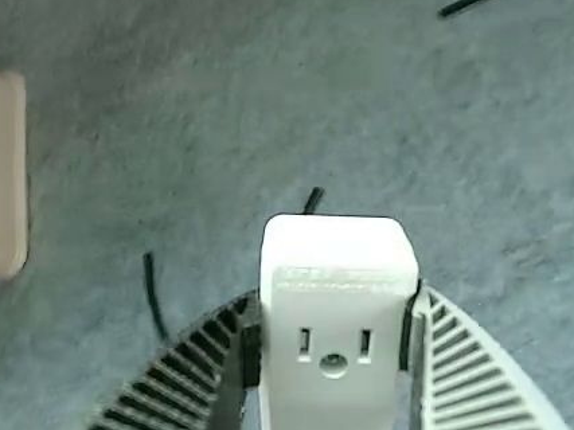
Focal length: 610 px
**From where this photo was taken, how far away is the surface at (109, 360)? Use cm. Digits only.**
36.5

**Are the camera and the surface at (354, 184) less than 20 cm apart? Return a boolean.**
False

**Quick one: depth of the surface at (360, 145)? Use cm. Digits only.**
31.3

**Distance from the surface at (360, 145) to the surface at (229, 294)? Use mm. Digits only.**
108

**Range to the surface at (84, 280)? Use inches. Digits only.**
14.8

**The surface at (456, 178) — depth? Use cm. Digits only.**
29.3

